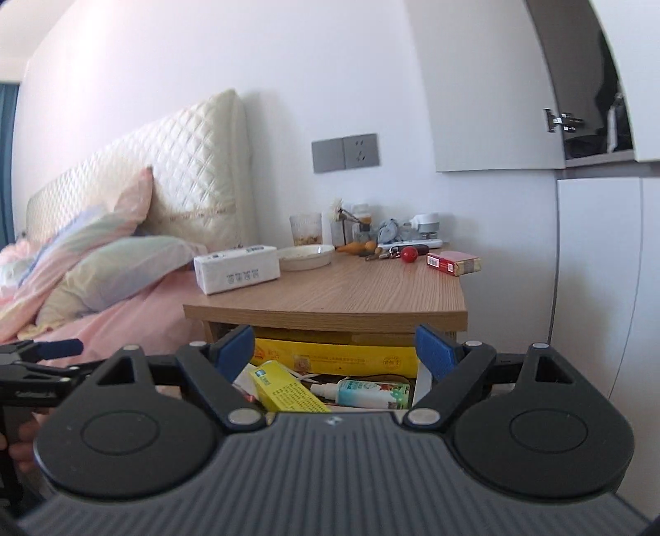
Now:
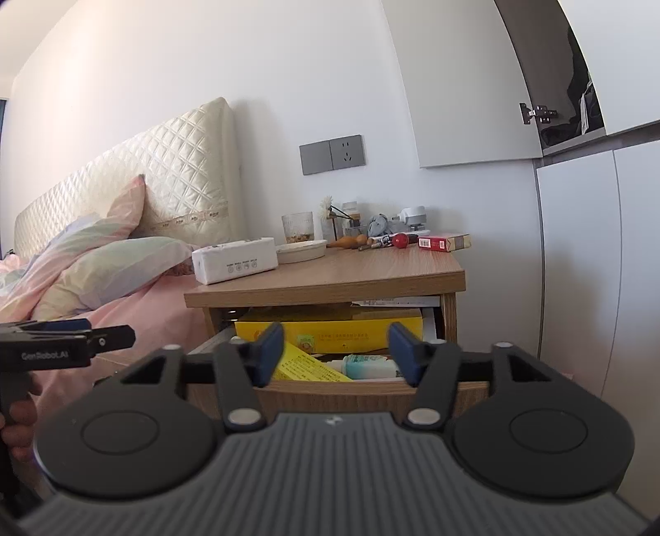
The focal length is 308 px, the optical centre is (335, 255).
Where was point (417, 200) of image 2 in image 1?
[431, 206]
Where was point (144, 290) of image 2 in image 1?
[147, 291]
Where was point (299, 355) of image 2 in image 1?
[291, 382]
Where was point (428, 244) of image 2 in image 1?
[436, 264]
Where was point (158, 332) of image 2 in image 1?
[159, 338]
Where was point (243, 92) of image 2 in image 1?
[254, 83]
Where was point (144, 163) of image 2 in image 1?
[152, 154]
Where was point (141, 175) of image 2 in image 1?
[149, 167]
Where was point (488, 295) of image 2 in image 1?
[497, 307]
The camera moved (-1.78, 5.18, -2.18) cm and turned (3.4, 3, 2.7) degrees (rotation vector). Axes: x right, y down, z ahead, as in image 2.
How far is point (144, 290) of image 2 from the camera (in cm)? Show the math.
Same point in image 1: (147, 291)
Lens distortion: too large to triangulate
Estimated depth ≈ 52.0 cm
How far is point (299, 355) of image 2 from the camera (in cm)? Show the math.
Same point in image 1: (291, 382)
Lens distortion: too large to triangulate
Estimated depth ≈ 33.2 cm
